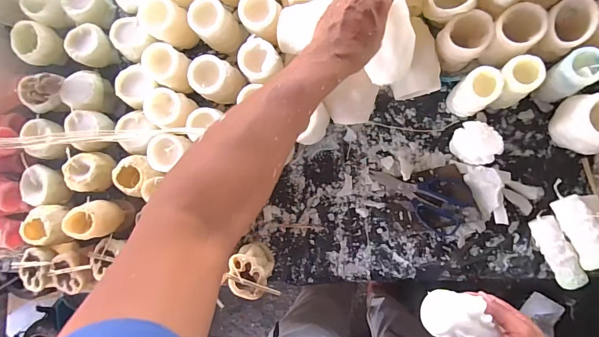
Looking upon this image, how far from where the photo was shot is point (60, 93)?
2.051 ft

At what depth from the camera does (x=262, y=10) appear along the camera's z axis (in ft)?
1.80

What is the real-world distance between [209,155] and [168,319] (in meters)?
0.13

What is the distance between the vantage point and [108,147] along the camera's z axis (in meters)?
0.67

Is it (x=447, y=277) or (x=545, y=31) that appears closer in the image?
(x=545, y=31)

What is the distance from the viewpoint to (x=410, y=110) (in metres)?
0.61

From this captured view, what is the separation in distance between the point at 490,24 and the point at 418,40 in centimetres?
10.0

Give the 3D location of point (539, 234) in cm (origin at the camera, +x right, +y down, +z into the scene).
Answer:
(36.3, 10.0, 54.3)

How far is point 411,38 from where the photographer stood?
51.6 centimetres

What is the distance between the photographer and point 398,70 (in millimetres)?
522

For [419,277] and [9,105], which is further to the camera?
[9,105]

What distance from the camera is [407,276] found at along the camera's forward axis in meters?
0.59

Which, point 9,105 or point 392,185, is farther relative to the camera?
point 9,105

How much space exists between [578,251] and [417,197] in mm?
231

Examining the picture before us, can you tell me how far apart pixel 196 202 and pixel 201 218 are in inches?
0.52

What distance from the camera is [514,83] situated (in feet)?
1.60

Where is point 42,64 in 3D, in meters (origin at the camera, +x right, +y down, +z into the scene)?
(-0.492, -0.198, 0.690)

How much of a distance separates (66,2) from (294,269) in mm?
626

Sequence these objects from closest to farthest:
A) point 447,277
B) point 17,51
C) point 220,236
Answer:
1. point 220,236
2. point 447,277
3. point 17,51

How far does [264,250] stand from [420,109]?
0.36 meters

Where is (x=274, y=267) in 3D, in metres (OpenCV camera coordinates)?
(-0.042, 0.171, 0.629)

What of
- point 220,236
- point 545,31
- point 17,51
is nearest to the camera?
point 220,236

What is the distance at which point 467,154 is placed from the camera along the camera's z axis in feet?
1.76
